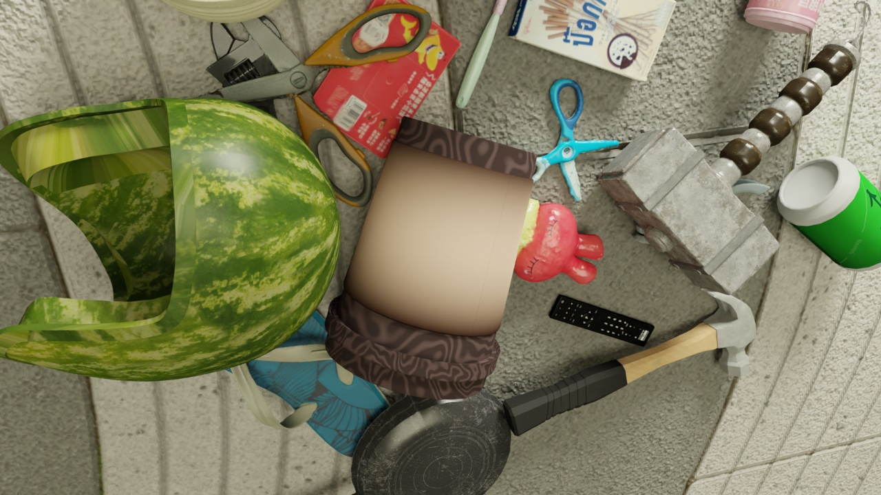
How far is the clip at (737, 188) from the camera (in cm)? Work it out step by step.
Edge pixels: (633, 238), (763, 183)
Real size across the line of sight ≈ 16.5 cm
Size in pixels = √((763 - 633)² + (238 - 183)²) = 141 px
Focal length ≈ 630 px
Depth = focal length × real size / size in pixels = 630 × 16.5 / 141 = 73.7 cm
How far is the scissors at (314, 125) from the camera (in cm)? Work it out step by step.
Edge pixels: (211, 25), (431, 25)
Real size across the line of sight ≈ 19.8 cm
Size in pixels = 431 - 211 = 220 px
Depth = focal length × real size / size in pixels = 630 × 19.8 / 220 = 56.7 cm
